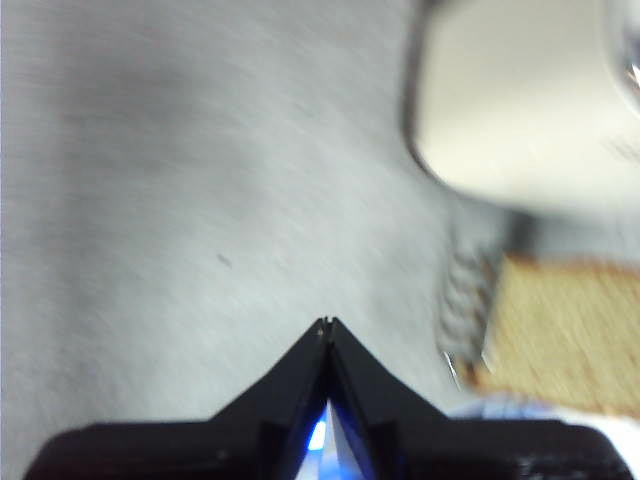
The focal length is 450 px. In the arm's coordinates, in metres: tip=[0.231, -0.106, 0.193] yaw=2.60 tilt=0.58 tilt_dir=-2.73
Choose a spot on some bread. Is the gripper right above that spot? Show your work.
Bread: pixel (563, 347)
Where the gripper would land: (232, 309)
Offset right in the picture ~ 0.217 m
Offset up in the picture ~ -0.028 m
Picture right, in the arm's axes = (cos(yaw), sin(yaw)) = (cos(2.60), sin(2.60)) = (-0.857, 0.516)
Picture up, in the arm's axes = (-sin(yaw), cos(yaw)) = (-0.516, -0.857)
Move = offset right * picture right + offset up * picture up = 0.217 * (-0.857, 0.516) + (-0.028) * (-0.516, -0.857) = (-0.172, 0.136) m
Target = tip + move = (0.231, -0.106) + (-0.172, 0.136) = (0.059, 0.030) m
Distance to move = sqrt((-0.172)**2 + 0.136**2) = 0.219 m
Lined up (within 0.02 m)? 0.219 >= 0.02, so no
